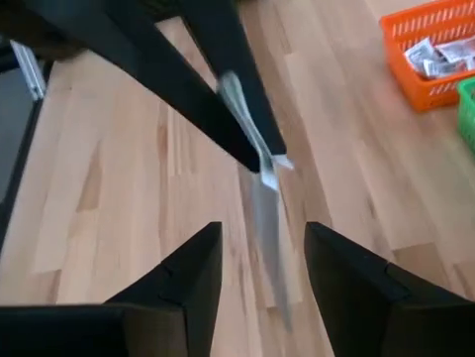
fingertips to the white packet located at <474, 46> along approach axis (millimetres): 306
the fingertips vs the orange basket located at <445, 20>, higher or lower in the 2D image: lower
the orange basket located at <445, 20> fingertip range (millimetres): 398
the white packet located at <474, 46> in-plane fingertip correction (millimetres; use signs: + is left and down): (-266, -70)
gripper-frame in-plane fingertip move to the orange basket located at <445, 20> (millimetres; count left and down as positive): (-228, -97)
